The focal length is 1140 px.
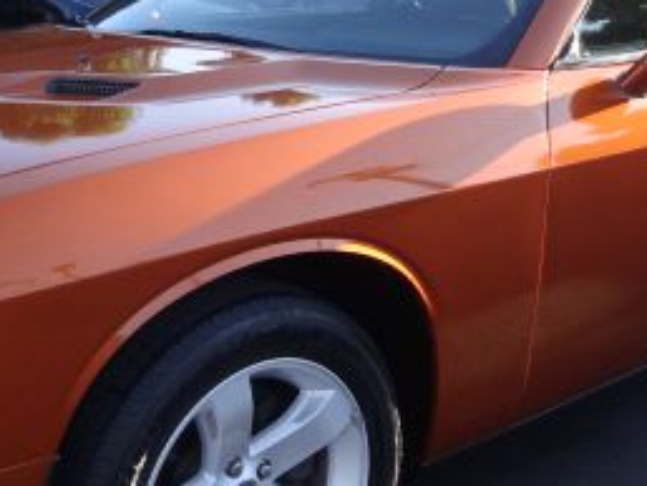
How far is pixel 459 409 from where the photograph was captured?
2453mm

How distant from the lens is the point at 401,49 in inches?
107

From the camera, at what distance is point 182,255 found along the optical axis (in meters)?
1.85

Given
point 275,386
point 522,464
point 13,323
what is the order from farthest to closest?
point 522,464, point 275,386, point 13,323

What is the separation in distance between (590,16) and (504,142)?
1.79ft

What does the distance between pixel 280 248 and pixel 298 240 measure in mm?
42

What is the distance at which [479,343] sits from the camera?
2.42 metres

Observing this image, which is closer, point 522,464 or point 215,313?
point 215,313

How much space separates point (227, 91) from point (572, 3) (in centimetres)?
89

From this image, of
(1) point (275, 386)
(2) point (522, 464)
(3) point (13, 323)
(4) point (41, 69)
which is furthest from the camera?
(2) point (522, 464)

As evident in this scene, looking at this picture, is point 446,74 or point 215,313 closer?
point 215,313

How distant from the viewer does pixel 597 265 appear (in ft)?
8.70

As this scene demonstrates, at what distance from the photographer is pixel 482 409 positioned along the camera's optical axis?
251 centimetres

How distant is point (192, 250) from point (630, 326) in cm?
137

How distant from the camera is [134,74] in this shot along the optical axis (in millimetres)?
2524

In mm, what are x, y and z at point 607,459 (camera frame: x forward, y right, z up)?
(3227, 779, -592)

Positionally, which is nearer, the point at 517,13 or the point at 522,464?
the point at 517,13

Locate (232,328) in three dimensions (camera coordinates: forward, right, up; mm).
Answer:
(1943, -155, -145)

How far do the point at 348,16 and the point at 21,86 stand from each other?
35.9 inches

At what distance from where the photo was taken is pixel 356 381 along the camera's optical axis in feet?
7.23

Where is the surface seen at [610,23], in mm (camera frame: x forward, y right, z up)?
(2819, 701, 538)

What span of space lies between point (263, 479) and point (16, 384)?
61 centimetres

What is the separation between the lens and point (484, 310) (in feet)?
7.87
